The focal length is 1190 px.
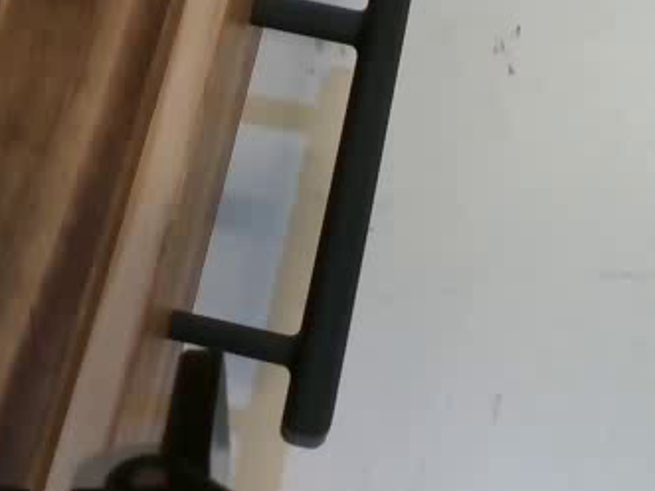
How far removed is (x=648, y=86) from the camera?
49.9 cm

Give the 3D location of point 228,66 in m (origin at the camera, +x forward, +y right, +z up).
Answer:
(0.393, -0.033, 0.060)

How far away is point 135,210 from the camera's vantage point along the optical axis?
31.9cm

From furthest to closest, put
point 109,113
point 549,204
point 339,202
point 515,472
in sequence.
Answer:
point 549,204 > point 515,472 > point 339,202 > point 109,113

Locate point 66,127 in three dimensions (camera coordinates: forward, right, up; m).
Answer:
(0.321, -0.071, 0.032)

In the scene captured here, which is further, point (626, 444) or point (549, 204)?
point (549, 204)

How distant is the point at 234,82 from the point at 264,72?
3.10 inches

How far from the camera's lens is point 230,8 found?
36.7 cm

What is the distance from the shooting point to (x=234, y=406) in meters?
0.433

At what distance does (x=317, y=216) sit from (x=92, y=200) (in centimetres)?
16.4

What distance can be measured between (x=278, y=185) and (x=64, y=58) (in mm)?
155

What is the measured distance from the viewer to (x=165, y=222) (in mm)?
330

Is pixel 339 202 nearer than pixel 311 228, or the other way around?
pixel 339 202

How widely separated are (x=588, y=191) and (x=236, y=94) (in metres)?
0.147

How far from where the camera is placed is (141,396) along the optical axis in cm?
34.1

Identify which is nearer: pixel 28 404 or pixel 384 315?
pixel 28 404

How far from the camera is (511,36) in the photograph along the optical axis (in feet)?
1.662

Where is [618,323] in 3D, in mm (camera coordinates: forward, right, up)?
(455, 108, -29)

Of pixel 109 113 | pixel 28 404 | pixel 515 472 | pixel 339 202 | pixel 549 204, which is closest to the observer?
pixel 28 404

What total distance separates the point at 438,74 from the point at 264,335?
16.9 centimetres

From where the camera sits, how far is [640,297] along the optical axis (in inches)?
18.10

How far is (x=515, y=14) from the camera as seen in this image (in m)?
0.512

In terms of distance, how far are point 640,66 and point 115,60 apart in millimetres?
257
